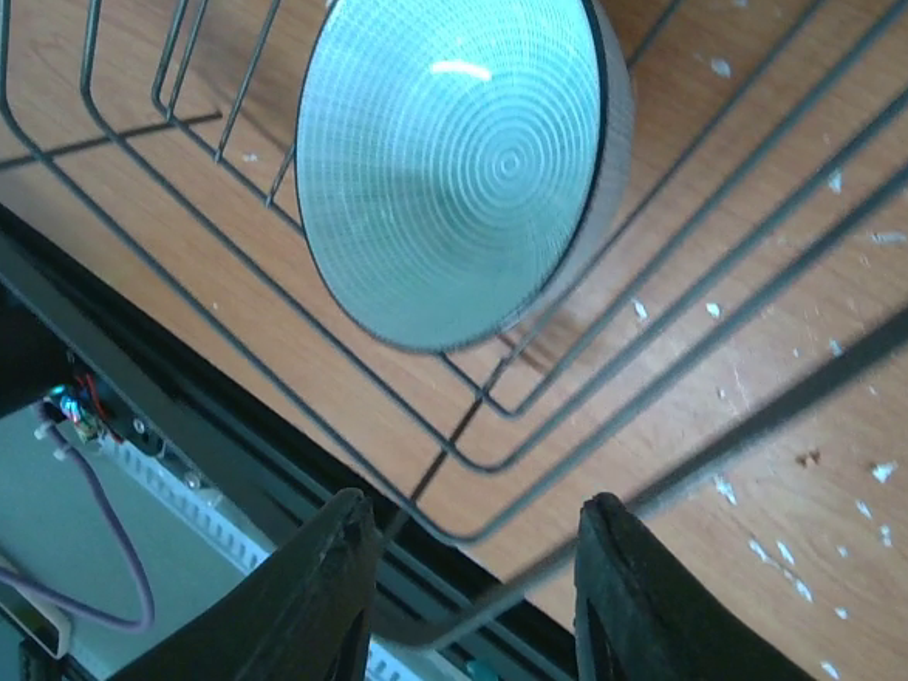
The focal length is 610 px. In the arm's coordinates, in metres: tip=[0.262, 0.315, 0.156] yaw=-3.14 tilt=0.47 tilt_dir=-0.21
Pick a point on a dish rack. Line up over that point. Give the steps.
Dish rack: pixel (180, 54)
Where the gripper would land: (660, 259)
Error right in the picture: about -0.222 m
Error up in the picture: about 0.070 m
Picture right, in the arm's axes = (cos(yaw), sin(yaw)) = (cos(-3.14), sin(-3.14)) = (-1.000, -0.002)
Picture up, in the arm's axes = (-sin(yaw), cos(yaw)) = (0.002, -1.000)
Move = error right * picture right + error up * picture up = -0.222 * (-1.000, -0.002) + 0.070 * (0.002, -1.000) = (0.222, -0.070) m
Goal = tip + move = (0.262, 0.315) + (0.222, -0.070) = (0.484, 0.245) m
Distance to move = sqrt(0.222^2 + (-0.070)^2) = 0.233 m
Lined up to begin with (within 0.02 m)? 0.233 >= 0.02, so no
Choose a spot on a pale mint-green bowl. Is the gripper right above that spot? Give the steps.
Pale mint-green bowl: pixel (467, 109)
Where the gripper would land: (660, 259)
Error right in the picture: about -0.059 m
Error up in the picture: about 0.051 m
Picture right, in the arm's axes = (cos(yaw), sin(yaw)) = (cos(-3.14), sin(-3.14)) = (-1.000, -0.002)
Picture up, in the arm's axes = (-sin(yaw), cos(yaw)) = (0.002, -1.000)
Move = error right * picture right + error up * picture up = -0.059 * (-1.000, -0.002) + 0.051 * (0.002, -1.000) = (0.059, -0.051) m
Goal = tip + move = (0.262, 0.315) + (0.059, -0.051) = (0.321, 0.264) m
Distance to move = sqrt(0.059^2 + (-0.051)^2) = 0.078 m
Lined up (within 0.02 m)? 0.078 >= 0.02, so no
